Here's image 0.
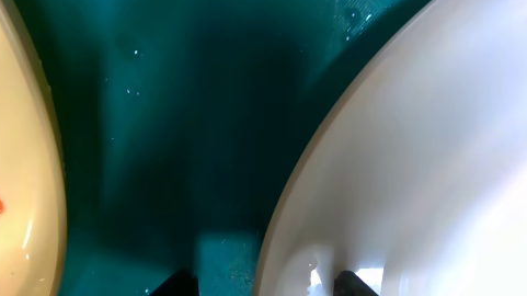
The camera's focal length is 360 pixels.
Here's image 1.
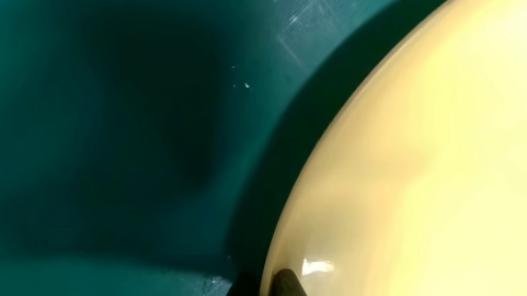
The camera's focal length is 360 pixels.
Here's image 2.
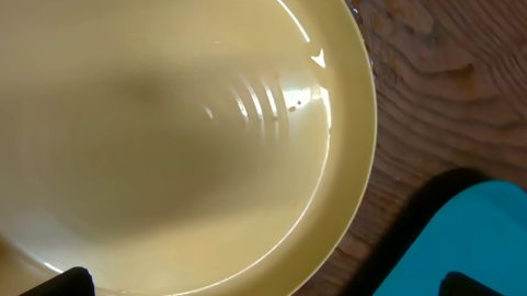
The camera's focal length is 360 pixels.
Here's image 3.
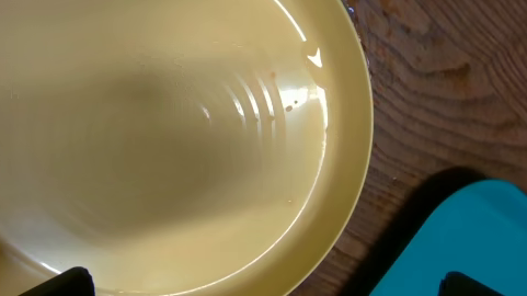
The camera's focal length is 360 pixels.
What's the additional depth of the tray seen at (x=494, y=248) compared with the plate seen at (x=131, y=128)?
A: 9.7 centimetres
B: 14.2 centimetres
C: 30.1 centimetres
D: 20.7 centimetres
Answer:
A
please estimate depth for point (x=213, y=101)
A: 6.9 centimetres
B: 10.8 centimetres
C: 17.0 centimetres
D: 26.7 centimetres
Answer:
C
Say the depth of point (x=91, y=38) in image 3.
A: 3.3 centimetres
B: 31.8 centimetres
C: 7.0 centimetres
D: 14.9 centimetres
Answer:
D
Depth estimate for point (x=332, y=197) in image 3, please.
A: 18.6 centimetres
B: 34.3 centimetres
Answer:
A
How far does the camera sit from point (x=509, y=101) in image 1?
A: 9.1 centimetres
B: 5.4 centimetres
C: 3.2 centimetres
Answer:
A
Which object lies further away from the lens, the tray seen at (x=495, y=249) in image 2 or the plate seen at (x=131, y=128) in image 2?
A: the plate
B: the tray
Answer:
B
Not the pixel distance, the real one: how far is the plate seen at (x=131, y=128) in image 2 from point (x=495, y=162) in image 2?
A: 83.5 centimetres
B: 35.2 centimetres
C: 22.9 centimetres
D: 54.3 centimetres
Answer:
C
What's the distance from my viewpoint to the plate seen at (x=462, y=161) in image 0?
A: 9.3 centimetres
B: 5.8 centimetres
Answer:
A
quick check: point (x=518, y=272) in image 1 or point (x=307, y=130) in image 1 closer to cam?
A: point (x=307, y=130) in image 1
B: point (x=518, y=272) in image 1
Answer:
A
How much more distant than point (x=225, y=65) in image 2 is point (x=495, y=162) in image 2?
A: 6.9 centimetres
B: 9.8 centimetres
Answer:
A
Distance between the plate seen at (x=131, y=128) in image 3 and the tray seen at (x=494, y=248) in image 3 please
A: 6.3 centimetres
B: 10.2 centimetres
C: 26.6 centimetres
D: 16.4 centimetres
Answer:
C
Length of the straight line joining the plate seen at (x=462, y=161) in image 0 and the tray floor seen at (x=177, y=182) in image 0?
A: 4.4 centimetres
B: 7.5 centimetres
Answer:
B
